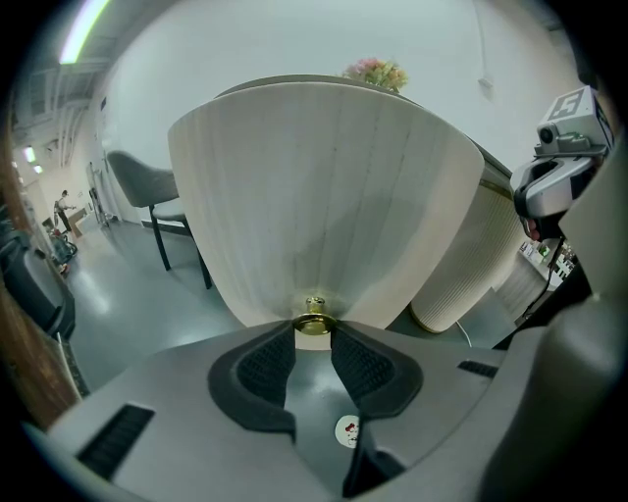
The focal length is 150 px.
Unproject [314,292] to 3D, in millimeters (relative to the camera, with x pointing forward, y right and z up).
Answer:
(99, 1, -31)

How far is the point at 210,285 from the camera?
2.558 ft

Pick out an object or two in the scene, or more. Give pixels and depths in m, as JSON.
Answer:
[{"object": "small brass knob", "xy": [314, 320], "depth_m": 0.095}]

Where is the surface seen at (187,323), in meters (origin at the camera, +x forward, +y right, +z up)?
(0.582, -0.644, -0.388)

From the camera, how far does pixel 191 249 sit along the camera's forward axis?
105.2cm

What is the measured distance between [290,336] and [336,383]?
2.062 feet

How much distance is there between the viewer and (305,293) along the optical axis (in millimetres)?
100

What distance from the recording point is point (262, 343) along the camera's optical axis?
62 mm

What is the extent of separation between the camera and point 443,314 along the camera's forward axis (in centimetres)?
53.5

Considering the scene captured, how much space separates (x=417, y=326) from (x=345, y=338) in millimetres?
861

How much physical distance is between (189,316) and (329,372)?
0.741 metres

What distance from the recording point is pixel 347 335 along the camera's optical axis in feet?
0.256

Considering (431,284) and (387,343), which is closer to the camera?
(387,343)

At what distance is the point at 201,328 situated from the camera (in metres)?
0.574

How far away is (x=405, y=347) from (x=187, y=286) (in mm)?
1105

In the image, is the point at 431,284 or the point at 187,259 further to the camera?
the point at 187,259

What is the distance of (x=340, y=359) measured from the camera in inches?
3.32
